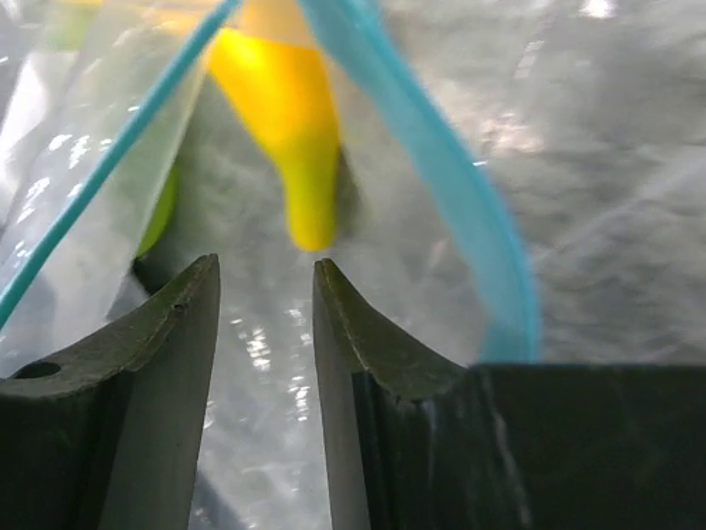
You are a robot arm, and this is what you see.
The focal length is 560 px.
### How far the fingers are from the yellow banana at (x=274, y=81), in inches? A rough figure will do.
2

